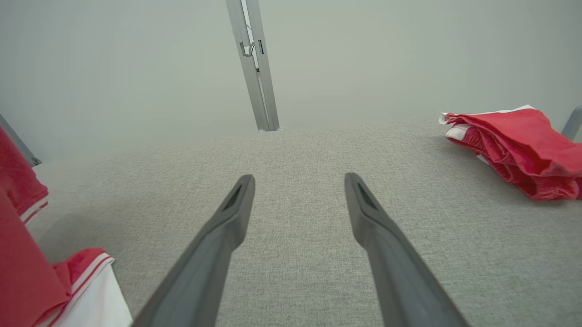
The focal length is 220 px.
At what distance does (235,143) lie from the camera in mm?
402

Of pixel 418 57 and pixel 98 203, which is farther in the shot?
pixel 418 57

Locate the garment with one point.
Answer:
(27, 263)

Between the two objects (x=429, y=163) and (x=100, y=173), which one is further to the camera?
(x=100, y=173)

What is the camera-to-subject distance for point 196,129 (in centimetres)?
77.8

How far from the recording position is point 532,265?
0.544 ft

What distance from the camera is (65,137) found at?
83.5cm

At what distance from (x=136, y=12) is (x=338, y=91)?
602 millimetres

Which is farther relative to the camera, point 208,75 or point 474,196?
point 208,75

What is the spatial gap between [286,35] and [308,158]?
1.450ft

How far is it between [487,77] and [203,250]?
2.812ft

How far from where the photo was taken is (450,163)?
0.909 ft

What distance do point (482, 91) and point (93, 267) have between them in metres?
0.930

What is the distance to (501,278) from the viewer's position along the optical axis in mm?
163

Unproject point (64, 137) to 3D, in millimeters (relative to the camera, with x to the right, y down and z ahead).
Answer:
(-871, -97, 833)

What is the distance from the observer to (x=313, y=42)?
61.0 centimetres

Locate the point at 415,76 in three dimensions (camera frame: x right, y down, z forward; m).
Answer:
(0.360, -0.247, 0.638)

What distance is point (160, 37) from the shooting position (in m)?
0.623
